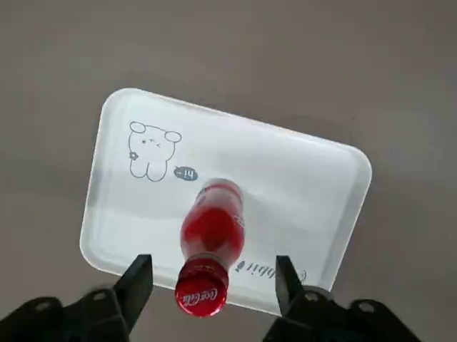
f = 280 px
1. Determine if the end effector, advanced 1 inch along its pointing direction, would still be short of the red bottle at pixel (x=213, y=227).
Yes.
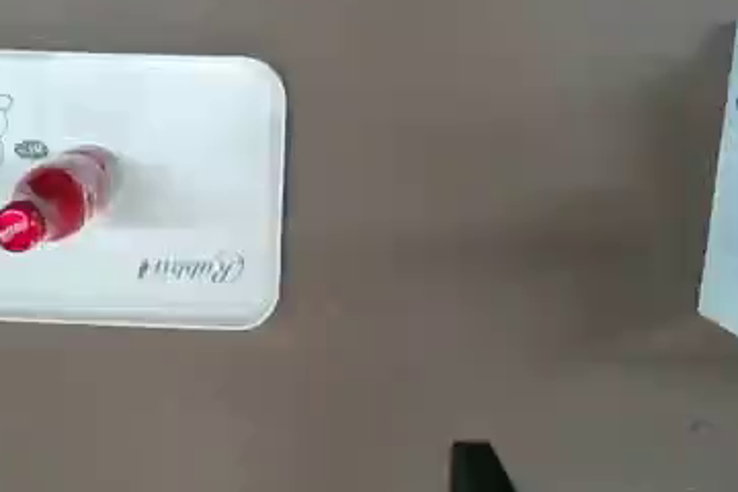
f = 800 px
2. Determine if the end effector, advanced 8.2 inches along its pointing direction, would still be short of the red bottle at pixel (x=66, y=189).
Yes.
